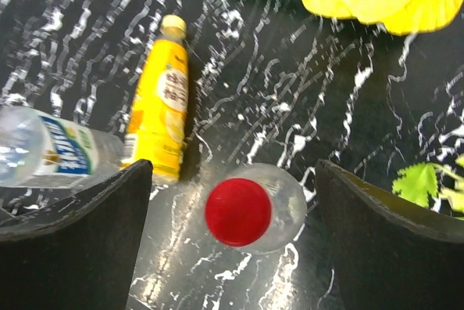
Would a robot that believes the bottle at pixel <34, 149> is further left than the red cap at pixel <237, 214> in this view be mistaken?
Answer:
No.
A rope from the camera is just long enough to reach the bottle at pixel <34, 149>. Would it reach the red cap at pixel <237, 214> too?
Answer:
Yes.
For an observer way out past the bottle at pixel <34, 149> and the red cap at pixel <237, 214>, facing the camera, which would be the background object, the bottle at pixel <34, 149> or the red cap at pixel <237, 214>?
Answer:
The red cap.
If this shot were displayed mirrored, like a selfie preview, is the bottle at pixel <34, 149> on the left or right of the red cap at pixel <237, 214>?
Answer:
Right.
